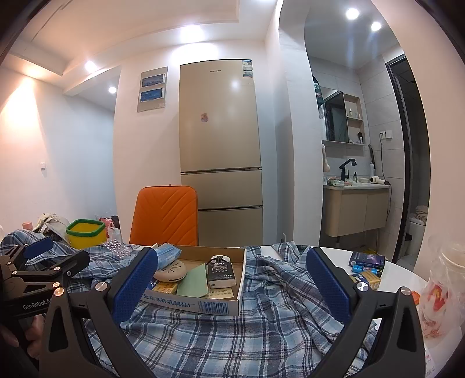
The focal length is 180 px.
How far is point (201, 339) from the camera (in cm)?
19.3
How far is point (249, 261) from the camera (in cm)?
41.8
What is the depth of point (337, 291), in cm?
6.7
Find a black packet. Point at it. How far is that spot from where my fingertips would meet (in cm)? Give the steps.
Where the fingertips would meet: at (233, 245), depth ≈ 12.9 cm
Black packet: at (219, 273), depth ≈ 30.3 cm
Ahead = object depth - fingertip depth = 30.3 - 12.9 = 17.4 cm
Right of the fingertips ≈ -2.4 cm
Down from the fingertips ≈ 10.4 cm
Distance = sqrt(ahead^2 + right^2 + down^2) = sqrt(17.4^2 + (-2.4)^2 + 10.4^2) = 20.4 cm
